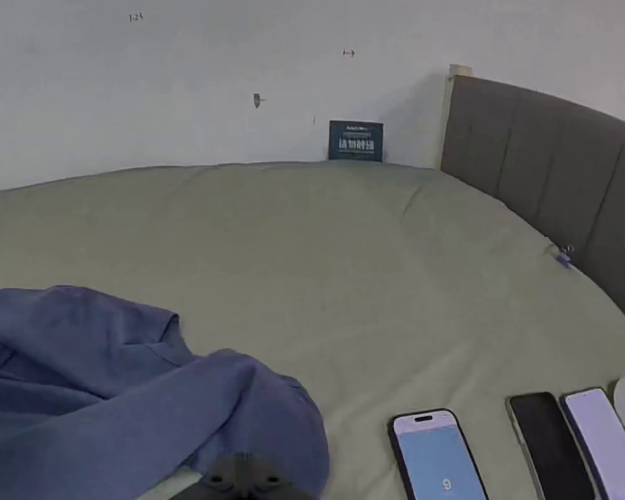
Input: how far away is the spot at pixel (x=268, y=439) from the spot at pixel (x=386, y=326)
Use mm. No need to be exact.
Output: From the spot at pixel (x=386, y=326) to the spot at pixel (x=268, y=439) it is 223 mm.
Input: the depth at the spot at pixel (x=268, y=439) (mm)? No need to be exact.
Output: Looking through the camera, the spot at pixel (x=268, y=439) is about 254 mm away.
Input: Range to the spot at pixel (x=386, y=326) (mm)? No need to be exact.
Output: The camera is separated from the spot at pixel (x=386, y=326) by 431 mm.
